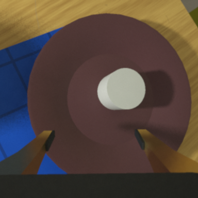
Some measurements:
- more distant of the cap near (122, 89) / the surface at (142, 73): surface at (142, 73)
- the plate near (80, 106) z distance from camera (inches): 8
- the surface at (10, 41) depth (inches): 8
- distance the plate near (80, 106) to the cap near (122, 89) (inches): 2
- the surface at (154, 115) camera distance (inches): 9
